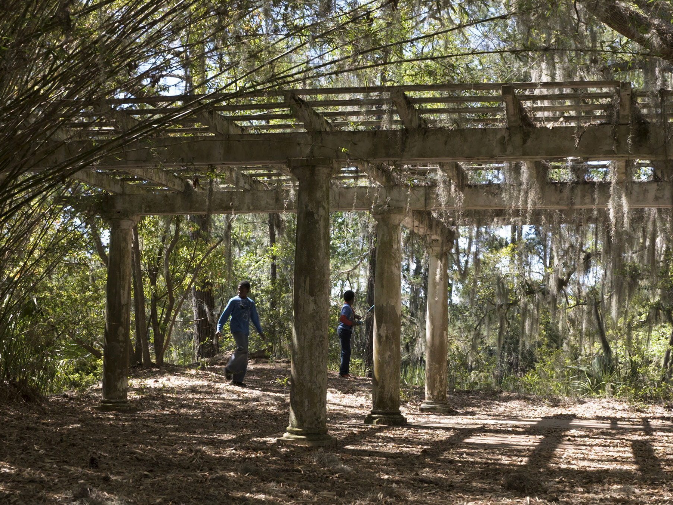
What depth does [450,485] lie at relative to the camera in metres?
5.82

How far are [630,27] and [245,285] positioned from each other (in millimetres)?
6548

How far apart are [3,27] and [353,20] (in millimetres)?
2342

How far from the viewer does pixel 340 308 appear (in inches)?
971

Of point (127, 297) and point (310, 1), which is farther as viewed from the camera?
point (127, 297)

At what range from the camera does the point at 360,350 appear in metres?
23.8

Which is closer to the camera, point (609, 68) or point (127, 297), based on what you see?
point (609, 68)

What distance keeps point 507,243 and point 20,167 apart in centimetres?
1824

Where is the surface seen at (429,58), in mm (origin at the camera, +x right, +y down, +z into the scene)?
(699, -1457, 6029)

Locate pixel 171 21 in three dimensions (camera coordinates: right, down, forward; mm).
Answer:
(-1096, -1536, 5292)

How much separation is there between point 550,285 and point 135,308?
7.53 metres

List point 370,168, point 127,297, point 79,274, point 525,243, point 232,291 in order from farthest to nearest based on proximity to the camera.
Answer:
point 232,291 > point 525,243 > point 79,274 > point 127,297 > point 370,168

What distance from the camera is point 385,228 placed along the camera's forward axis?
9.30m

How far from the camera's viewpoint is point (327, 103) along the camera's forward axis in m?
6.61

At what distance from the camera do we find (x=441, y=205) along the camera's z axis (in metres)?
9.36

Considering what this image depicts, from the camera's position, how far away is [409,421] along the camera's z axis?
10003 millimetres

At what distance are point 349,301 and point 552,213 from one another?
16.3 feet

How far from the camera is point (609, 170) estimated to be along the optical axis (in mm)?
9340

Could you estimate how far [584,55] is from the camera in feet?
26.7

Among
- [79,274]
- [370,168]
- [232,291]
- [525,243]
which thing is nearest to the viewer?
[370,168]

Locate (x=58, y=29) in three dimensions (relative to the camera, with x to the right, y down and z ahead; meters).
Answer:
(-1.75, -1.40, 4.99)

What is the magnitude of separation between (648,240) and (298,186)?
273 inches

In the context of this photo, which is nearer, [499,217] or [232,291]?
[499,217]
